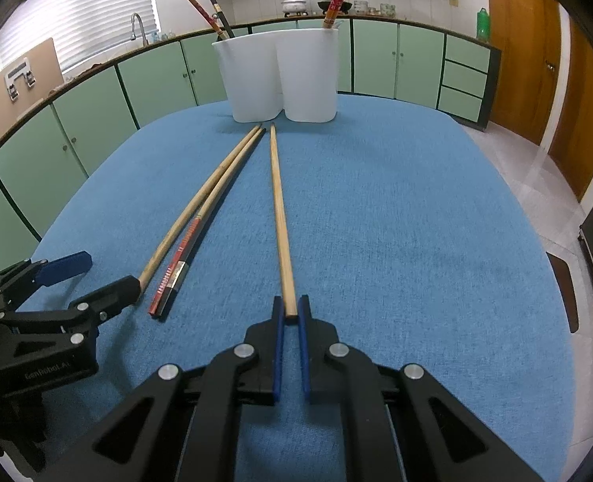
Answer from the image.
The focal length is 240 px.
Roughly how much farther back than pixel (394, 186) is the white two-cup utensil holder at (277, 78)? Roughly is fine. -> Around 6 centimeters.
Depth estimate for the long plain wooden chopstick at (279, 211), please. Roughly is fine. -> Around 16 centimeters.
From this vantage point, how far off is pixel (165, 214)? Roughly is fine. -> Around 19 centimeters.
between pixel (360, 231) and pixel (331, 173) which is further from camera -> Pixel (331, 173).
